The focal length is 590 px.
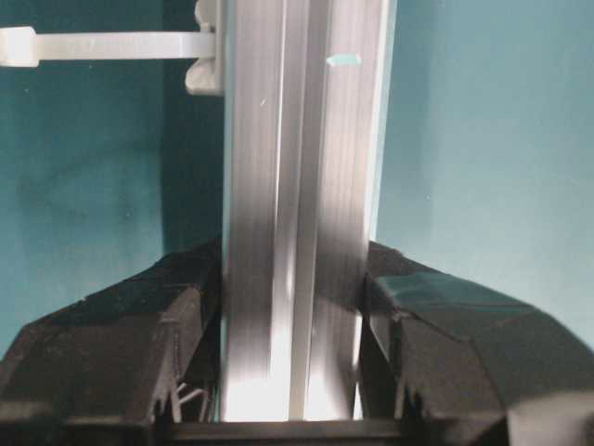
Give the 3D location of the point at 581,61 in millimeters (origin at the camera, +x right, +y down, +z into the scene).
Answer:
(83, -44, 165)

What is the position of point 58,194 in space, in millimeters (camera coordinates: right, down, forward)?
(-65, -7, 167)

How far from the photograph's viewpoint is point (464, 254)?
0.180m

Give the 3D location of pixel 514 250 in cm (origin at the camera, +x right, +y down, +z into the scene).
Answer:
(7.0, 1.0, 18.0)

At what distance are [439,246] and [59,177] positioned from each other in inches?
4.44

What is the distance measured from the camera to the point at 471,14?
0.162 meters

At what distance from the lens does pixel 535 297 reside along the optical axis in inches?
7.18

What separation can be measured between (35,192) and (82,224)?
0.015 m

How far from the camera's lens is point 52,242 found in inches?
6.74

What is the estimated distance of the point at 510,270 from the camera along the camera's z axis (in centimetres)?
18.1

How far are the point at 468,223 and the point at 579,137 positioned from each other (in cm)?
4.0

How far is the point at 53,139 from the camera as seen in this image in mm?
163

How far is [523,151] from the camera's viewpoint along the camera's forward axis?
0.173 meters

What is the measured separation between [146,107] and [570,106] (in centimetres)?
12.0

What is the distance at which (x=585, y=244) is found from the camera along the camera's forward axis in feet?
0.591

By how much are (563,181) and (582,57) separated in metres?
0.036

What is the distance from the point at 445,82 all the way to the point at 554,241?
0.196ft

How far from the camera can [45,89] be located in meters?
0.159
